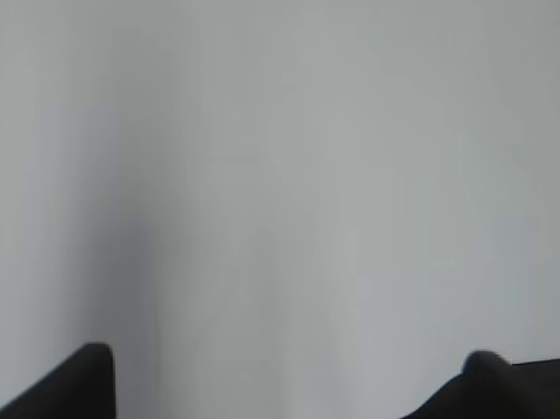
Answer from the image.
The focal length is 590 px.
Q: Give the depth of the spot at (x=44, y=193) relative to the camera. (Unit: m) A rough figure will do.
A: approximately 0.38m
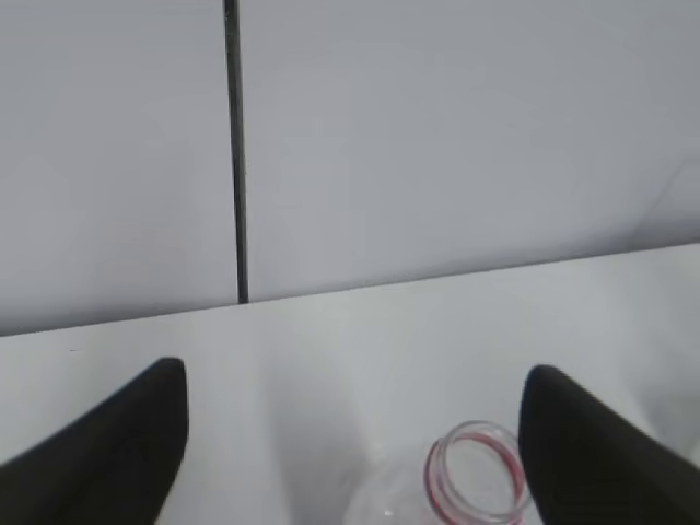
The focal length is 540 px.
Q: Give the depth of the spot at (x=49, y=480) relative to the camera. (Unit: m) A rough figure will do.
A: approximately 0.07m
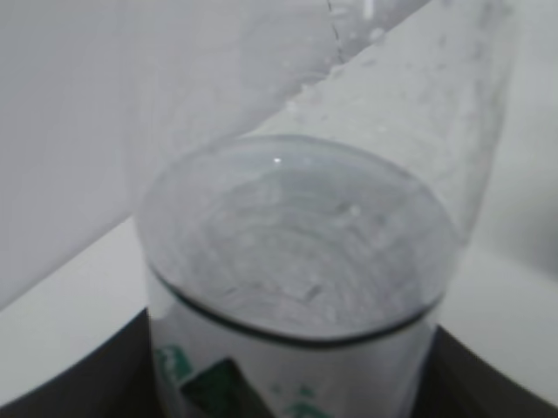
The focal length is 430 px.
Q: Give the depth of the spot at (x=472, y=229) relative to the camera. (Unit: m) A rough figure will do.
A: approximately 0.25m
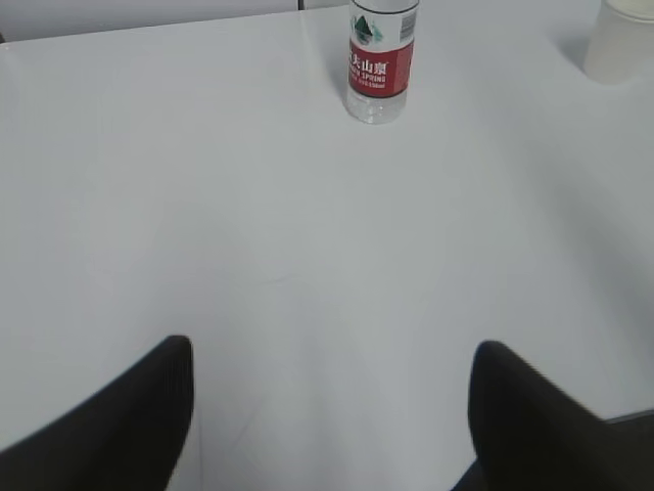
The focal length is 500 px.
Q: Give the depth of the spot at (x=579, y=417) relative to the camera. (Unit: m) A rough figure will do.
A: approximately 0.09m
